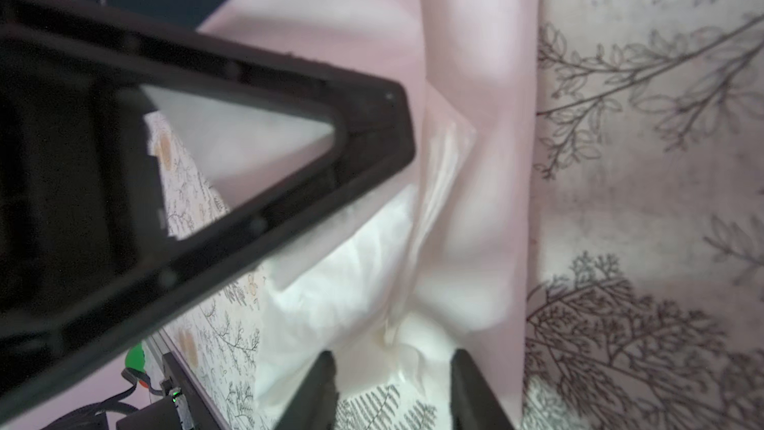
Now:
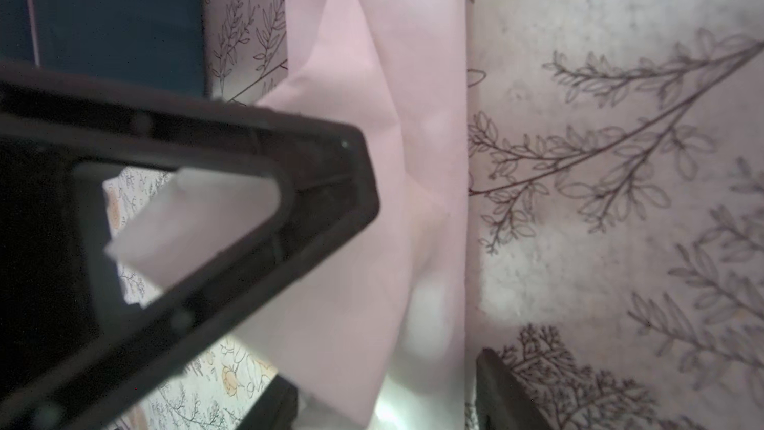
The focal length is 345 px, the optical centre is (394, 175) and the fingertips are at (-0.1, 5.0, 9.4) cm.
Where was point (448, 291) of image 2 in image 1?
[497, 220]
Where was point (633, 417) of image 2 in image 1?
[697, 350]
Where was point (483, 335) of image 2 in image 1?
[532, 265]
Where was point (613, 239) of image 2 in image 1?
[694, 157]
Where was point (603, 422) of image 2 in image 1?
[661, 354]
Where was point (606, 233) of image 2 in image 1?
[687, 151]
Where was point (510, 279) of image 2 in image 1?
[567, 205]
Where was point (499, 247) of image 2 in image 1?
[556, 172]
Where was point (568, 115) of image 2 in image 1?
[653, 18]
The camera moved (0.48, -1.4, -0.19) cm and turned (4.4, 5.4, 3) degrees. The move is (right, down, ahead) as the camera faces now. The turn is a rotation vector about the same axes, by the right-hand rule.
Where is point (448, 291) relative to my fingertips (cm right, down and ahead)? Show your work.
Same point in image 1: (497, 220)
Lens distortion: small, but non-square pixels can throw off triangulation
Estimated depth ≈ 9.7 cm
Right of the camera ≈ 1.5 cm
Down from the camera ≈ 3.0 cm
Offset = (right, down, depth) - fingertips = (1.5, 3.0, 9.7) - (-0.1, 5.0, 9.4) = (1.6, -2.0, 0.3) cm
Between the fingers? maybe
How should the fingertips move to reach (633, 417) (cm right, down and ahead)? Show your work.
Same point in image 1: (697, 350)
Lens distortion: small
With the camera's turn undone = (697, 350) rotated by (-4.4, -5.4, -3) degrees = (663, 355)
Disparity in y = 355 - 417 = -62 px
Pixels from centre = 355 - 175 = 180 px
Depth = (focal length * move down - pixels from centre * move ahead) / disparity = (345 * (-1.4) - 180 * (-0.19)) / (-62) = (-483 - (-34.2)) / (-62) = -448.8 / (-62) = 7.2 cm
Right of the camera ≈ 5.0 cm
Down from the camera ≈ 4.8 cm
Offset = (right, down, depth) - fingertips = (5.0, 4.8, 7.2) - (-0.1, 5.0, 9.4) = (5.1, -0.2, -2.2) cm
Between the fingers? no
